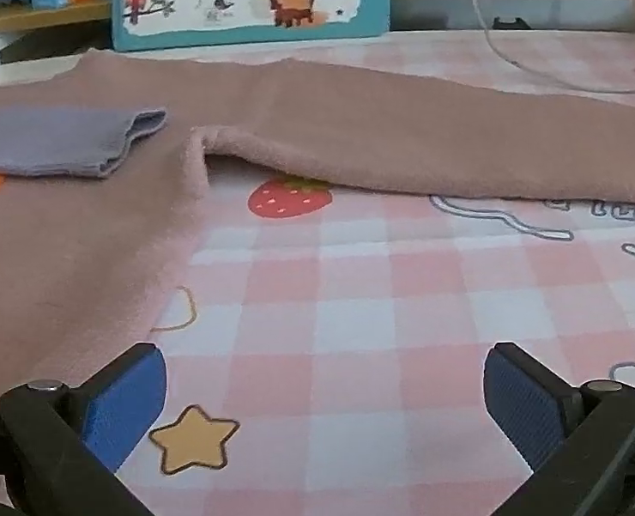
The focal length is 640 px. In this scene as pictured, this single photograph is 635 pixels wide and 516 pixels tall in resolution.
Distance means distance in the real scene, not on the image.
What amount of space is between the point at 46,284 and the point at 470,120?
22.8 cm

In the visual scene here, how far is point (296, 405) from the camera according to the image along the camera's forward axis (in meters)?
0.18

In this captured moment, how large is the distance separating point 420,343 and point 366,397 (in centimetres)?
2.9

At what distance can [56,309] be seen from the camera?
21.5 centimetres

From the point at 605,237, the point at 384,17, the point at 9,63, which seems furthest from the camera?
the point at 9,63

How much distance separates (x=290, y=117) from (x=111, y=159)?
10.3cm

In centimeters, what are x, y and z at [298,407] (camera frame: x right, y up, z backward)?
(-0.6, -4.4, -18.5)

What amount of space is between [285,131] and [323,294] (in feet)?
0.43

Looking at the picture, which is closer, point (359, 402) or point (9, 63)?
point (359, 402)

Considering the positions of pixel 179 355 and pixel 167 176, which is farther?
pixel 167 176

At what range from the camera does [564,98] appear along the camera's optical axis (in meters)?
0.34

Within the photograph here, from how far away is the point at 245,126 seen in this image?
0.34 m

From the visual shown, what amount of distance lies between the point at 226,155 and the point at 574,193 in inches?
6.87

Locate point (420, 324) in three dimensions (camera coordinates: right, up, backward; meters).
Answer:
(0.034, -0.022, -0.211)

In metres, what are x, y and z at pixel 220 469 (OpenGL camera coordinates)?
(-0.026, -0.058, -0.168)

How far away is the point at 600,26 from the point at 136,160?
41.9 centimetres

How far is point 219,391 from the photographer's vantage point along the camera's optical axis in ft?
0.63

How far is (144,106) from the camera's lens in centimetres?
39.3

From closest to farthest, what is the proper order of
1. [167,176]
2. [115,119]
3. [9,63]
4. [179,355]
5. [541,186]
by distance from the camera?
[179,355]
[541,186]
[167,176]
[115,119]
[9,63]

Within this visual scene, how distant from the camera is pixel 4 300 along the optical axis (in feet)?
0.73

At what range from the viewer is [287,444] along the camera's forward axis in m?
0.17

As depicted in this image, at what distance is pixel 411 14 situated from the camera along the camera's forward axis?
0.53m

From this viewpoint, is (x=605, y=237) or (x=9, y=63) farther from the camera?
(x=9, y=63)
